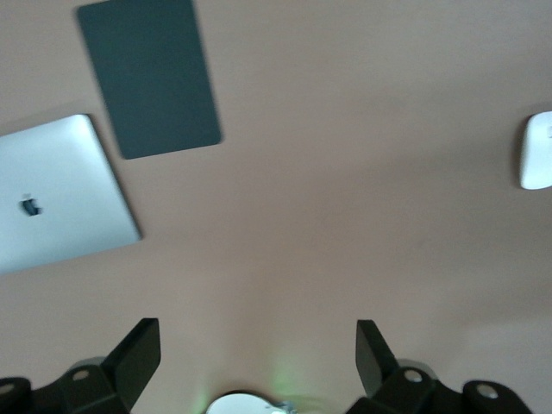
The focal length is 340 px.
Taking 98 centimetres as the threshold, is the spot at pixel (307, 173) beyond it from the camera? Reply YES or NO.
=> NO
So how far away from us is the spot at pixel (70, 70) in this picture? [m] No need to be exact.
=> From where the picture was taken, the spot at pixel (70, 70) is about 0.47 metres away.
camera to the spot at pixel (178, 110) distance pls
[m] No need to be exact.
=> The spot at pixel (178, 110) lies at roughly 0.48 metres from the camera.
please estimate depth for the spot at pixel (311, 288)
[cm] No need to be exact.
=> The range from the camera to the spot at pixel (311, 288) is 58 centimetres.
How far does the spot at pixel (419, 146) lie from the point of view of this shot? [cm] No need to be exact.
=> From where the picture was taken, the spot at pixel (419, 146) is about 49 centimetres away.
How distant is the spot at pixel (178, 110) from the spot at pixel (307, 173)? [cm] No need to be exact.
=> A straight line from the spot at pixel (307, 173) to the spot at pixel (178, 110) would be 21 centimetres long.
